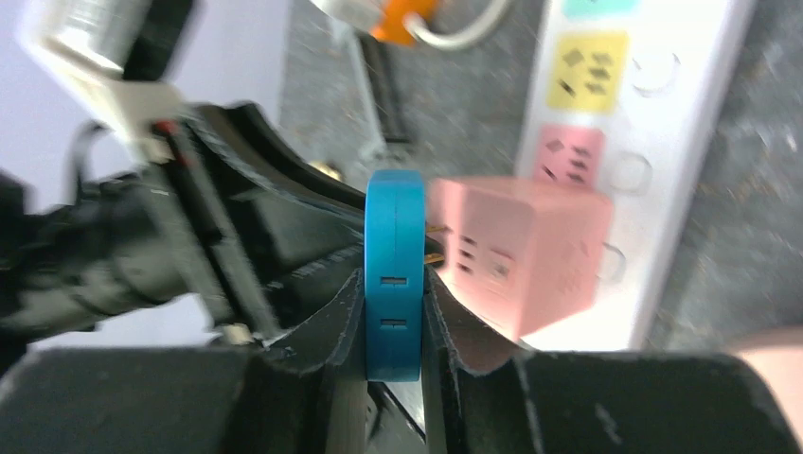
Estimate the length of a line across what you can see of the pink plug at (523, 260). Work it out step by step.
True span ≈ 7.0 cm
Opposite edges: (445, 249), (596, 271)
Apparent span = √((596 - 445)² + (271 - 249)²) = 153 px
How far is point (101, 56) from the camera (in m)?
0.148
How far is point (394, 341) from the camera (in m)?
0.118
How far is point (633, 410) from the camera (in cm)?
3.1
